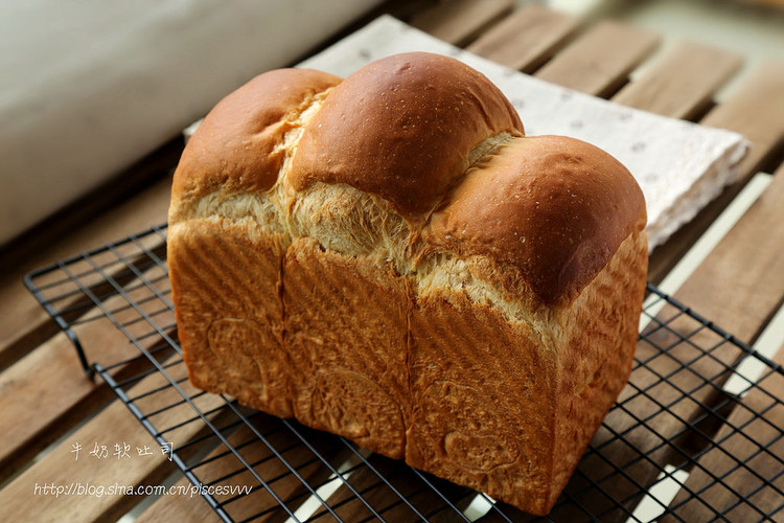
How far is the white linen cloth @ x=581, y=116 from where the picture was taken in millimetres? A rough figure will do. 747 millimeters
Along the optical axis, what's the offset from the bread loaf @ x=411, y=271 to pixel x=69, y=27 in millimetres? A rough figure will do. 194 millimeters
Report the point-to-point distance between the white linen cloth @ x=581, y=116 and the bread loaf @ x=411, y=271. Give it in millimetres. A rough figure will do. 283 millimeters
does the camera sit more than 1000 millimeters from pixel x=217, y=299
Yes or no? no
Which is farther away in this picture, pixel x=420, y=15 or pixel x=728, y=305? pixel x=420, y=15
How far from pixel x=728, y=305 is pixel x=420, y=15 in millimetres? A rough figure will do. 354 millimeters
